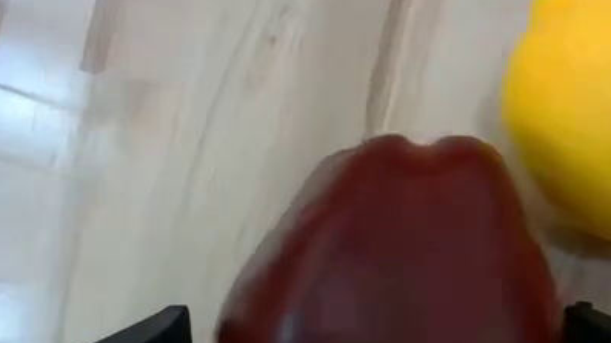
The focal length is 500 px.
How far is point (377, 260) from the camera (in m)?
0.096
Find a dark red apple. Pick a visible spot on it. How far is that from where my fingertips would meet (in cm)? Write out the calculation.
Where the fingertips would meet: at (380, 327), depth ≈ 11.0 cm
Dark red apple: at (393, 320), depth ≈ 9.2 cm
Ahead = object depth - fingertip depth = 9.2 - 11.0 = -1.8 cm
Right of the fingertips ≈ 0.1 cm
Down from the fingertips ≈ -0.4 cm
Distance = √(ahead² + right² + down²) = √((-1.8)² + 0.1² + (-0.4)²) = 1.8 cm
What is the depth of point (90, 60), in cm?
18.9
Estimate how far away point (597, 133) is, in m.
0.101
